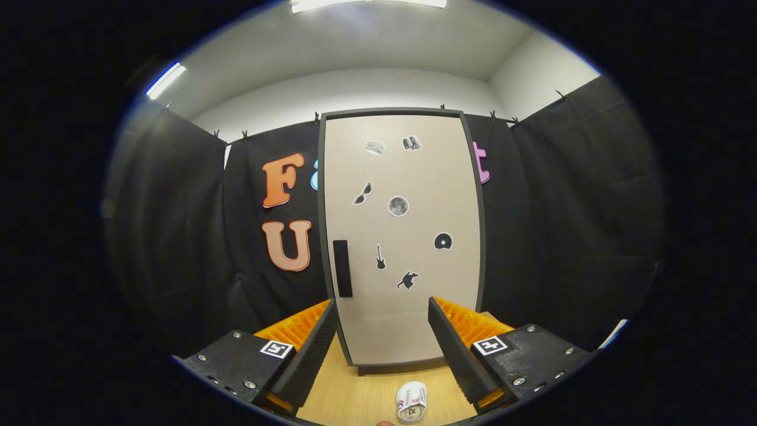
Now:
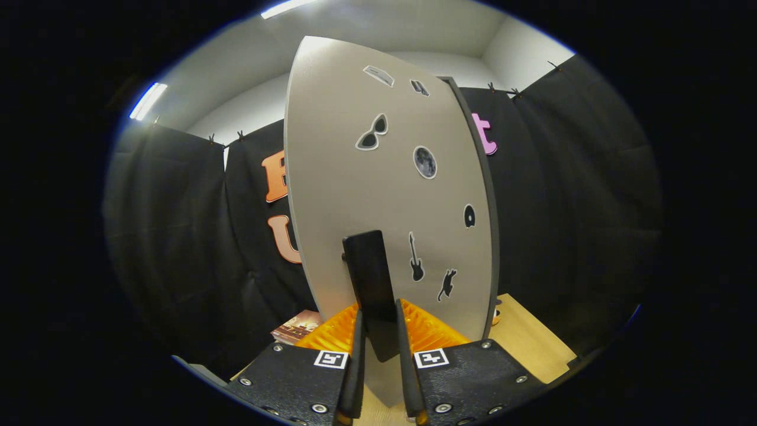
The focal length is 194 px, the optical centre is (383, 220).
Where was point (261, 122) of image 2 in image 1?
[265, 125]
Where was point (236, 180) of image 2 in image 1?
[234, 180]
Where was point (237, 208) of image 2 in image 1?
[232, 206]
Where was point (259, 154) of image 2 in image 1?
[261, 157]
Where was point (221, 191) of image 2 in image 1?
[219, 187]
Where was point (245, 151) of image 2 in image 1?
[247, 152]
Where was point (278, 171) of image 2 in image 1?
[279, 178]
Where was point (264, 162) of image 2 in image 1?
[265, 166]
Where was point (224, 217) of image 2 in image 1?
[219, 212]
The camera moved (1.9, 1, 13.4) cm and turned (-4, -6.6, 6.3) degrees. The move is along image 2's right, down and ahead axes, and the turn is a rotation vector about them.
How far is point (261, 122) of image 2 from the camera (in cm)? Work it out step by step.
Same point in image 1: (265, 125)
Lens distortion: too large to triangulate
Depth ≈ 95.5 cm
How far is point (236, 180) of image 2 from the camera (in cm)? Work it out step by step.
Same point in image 1: (234, 180)
Lens distortion: too large to triangulate
Depth ≈ 91.2 cm
